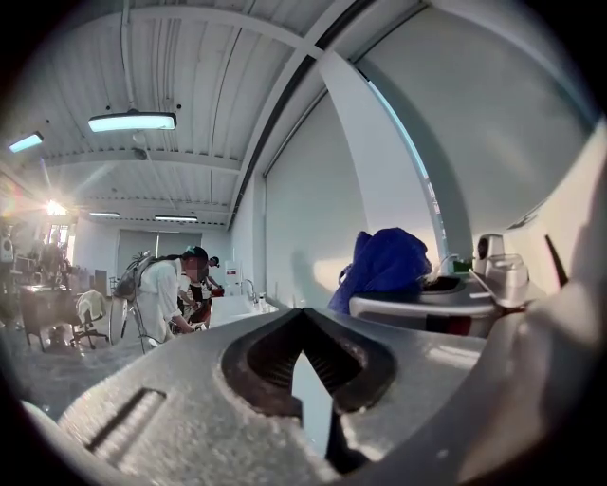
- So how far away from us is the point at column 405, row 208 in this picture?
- ~0.473 m
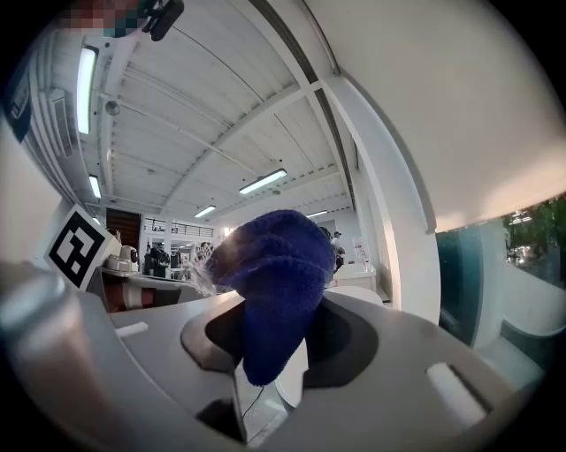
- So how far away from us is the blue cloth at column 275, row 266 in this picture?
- ~0.070 m
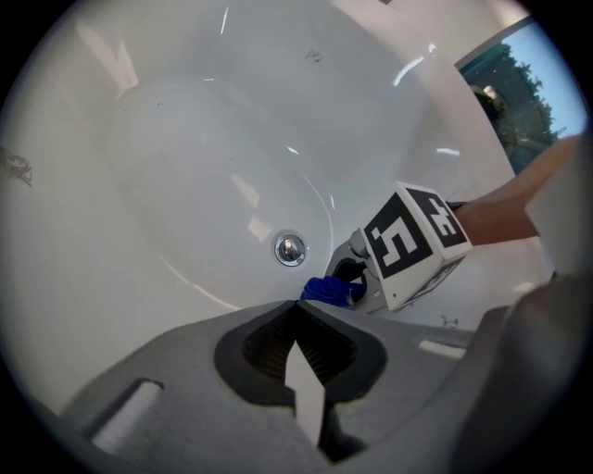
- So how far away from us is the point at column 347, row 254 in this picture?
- ~0.194 m
